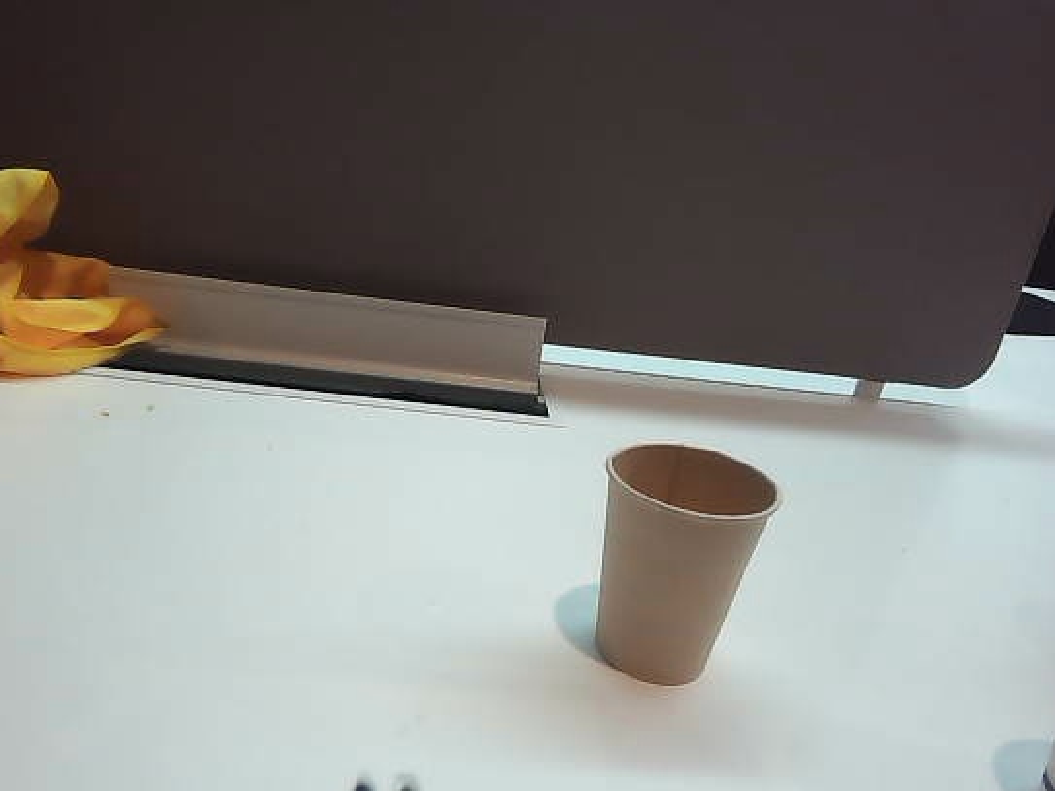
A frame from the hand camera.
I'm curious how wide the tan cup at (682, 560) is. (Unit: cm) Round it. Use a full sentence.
The real-world width of the tan cup at (682, 560) is close to 6 centimetres.
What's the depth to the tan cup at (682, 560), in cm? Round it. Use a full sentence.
From where the picture was taken, the tan cup at (682, 560) is about 36 centimetres away.
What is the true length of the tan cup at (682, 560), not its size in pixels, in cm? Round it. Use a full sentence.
At its longest, the tan cup at (682, 560) measures roughly 11 centimetres.
